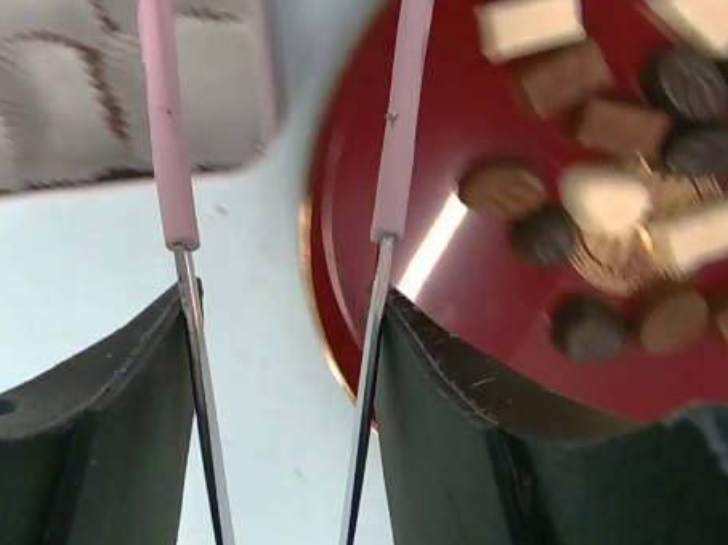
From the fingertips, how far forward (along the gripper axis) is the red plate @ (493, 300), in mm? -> 74 millimetres
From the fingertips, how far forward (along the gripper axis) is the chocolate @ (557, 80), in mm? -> 120 millimetres
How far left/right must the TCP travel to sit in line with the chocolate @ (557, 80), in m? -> right 0.109 metres
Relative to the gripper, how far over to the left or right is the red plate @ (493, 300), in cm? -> right 9.7 centimetres
